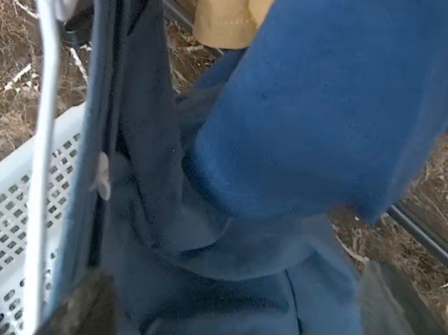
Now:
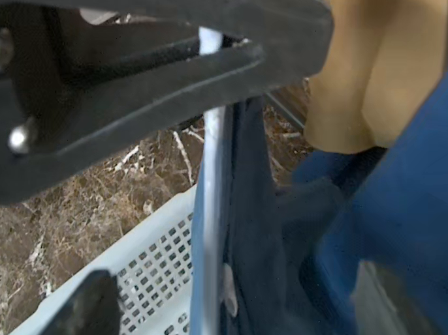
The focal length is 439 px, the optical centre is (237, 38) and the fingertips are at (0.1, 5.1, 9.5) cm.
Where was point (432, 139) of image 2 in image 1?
[297, 1]
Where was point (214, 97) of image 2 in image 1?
out of view
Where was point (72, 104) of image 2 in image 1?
out of view
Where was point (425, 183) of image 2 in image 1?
[289, 49]
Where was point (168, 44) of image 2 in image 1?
out of view
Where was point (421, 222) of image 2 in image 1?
[285, 92]
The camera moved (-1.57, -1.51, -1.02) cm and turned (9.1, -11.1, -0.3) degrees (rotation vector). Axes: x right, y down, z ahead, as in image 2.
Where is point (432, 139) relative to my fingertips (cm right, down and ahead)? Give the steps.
Same point in image 1: (297, 1)
Lens distortion: small, but non-square pixels can throw off triangulation
Depth ≈ 12.8 cm
Right of the camera = (x − centre x) × depth ÷ focal length = (432 − 237) × 12.8 ÷ 439 = 5.7 cm
Down from the camera = (y − centre y) × depth ÷ focal length = (139 − 38) × 12.8 ÷ 439 = 2.9 cm
Offset = (right, down, depth) − fingertips = (5.7, 2.9, 12.8) − (0.1, 5.1, 9.5) = (5.6, -2.2, 3.3) cm
Between the fingers? no
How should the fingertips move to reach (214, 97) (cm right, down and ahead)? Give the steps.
Same point in image 1: out of view, so can't triangulate
Depth ≈ 9.5 cm
Right of the camera = (x − centre x) × depth ÷ focal length = (214 − 237) × 9.5 ÷ 439 = -0.5 cm
Down from the camera = (y − centre y) × depth ÷ focal length = (97 − 38) × 9.5 ÷ 439 = 1.3 cm
Offset = (right, down, depth) − fingertips = (-0.5, 1.3, 9.5) − (0.1, 5.1, 9.5) = (-0.6, -3.8, 0.0) cm
Between the fingers? no
